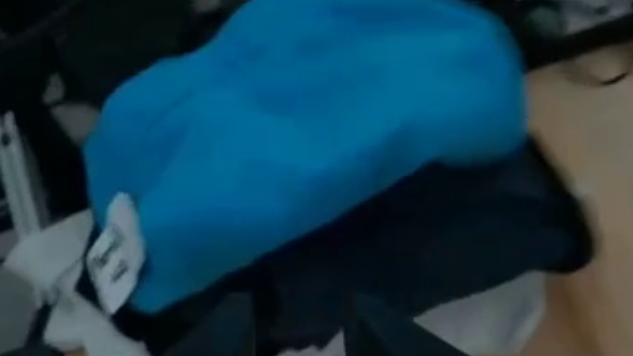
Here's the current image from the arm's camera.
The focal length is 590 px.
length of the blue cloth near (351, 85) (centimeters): 18.0
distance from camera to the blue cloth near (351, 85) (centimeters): 21.6
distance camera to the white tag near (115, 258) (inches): 9.0
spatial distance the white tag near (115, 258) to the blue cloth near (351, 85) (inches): 4.4
